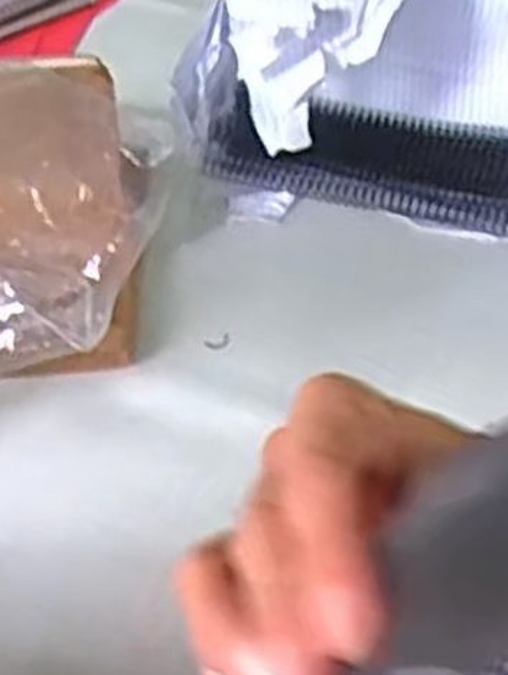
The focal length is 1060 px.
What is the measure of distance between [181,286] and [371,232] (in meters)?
0.12

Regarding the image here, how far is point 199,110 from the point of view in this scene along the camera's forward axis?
0.67 metres

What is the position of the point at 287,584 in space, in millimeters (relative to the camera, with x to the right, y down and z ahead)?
(7, 53, 236)

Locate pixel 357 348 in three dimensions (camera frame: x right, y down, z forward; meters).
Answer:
(0.056, 0.005, 0.573)

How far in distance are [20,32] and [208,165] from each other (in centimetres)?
29.6

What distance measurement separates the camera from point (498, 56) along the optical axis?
69.6cm

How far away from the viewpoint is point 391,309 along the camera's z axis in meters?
0.59

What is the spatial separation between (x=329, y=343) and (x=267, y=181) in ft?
0.49

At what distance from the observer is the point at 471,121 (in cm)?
72.1

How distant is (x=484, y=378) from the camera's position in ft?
1.82

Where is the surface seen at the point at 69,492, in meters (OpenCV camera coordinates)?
(-0.085, 0.070, 0.501)

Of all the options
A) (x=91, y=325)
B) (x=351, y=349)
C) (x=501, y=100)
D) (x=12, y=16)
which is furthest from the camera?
(x=12, y=16)

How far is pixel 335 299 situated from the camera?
1.943ft

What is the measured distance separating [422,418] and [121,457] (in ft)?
0.87

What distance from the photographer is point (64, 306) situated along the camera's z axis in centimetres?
48.0

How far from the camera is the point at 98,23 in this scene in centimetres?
87.8

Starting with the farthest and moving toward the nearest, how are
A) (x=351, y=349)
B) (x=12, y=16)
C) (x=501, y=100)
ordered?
(x=12, y=16)
(x=501, y=100)
(x=351, y=349)

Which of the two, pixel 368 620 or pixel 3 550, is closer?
pixel 368 620

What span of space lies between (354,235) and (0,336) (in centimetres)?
24.6

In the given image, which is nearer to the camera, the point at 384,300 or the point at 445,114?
the point at 384,300

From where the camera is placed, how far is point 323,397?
0.889 feet

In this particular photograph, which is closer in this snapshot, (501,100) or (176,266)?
(176,266)

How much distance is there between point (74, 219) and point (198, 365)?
0.14 meters
